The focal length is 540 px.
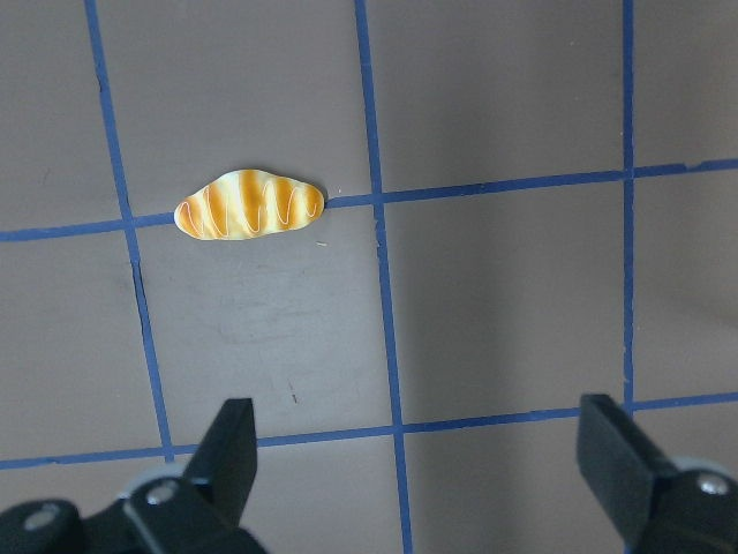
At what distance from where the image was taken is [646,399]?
540 millimetres

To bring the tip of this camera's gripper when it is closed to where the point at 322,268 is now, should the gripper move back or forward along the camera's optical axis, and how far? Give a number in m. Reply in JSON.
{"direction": "forward", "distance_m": 0.351}

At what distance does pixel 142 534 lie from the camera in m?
0.088

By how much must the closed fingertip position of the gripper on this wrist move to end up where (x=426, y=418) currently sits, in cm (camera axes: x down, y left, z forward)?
(10.4, -3.6, 38.1)

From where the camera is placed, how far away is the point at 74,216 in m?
0.497

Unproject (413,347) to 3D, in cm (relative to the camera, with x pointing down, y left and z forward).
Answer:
(7.1, -3.4, 52.6)

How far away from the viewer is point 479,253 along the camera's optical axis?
1.671 ft

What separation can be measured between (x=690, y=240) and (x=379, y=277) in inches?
11.63

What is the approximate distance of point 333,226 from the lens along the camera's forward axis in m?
0.503

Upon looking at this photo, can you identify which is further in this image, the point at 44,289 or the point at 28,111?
the point at 44,289

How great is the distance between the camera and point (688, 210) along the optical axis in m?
0.504

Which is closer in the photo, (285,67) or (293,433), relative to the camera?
(285,67)

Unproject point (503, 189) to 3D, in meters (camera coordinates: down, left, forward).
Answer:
(-0.079, -0.115, 0.499)

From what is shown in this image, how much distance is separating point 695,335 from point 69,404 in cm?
62.0

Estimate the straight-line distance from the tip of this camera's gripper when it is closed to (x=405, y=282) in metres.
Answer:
0.356

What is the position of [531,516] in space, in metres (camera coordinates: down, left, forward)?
(0.252, -0.159, 0.562)

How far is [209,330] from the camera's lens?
0.520 m

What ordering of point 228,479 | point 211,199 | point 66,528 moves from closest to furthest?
point 66,528 → point 228,479 → point 211,199

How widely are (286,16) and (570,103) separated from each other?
26.2cm

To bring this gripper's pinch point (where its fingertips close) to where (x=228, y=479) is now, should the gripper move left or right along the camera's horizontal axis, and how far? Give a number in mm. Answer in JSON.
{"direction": "left", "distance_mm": 44}

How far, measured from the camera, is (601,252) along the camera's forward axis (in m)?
0.511

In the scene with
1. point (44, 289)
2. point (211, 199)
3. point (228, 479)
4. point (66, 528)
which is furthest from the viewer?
point (44, 289)

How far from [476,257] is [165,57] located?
332mm

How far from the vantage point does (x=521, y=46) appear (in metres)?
0.475

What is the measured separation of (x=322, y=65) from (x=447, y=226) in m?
0.183

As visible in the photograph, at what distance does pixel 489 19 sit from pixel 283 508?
0.511 meters

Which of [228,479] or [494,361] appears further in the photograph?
[494,361]
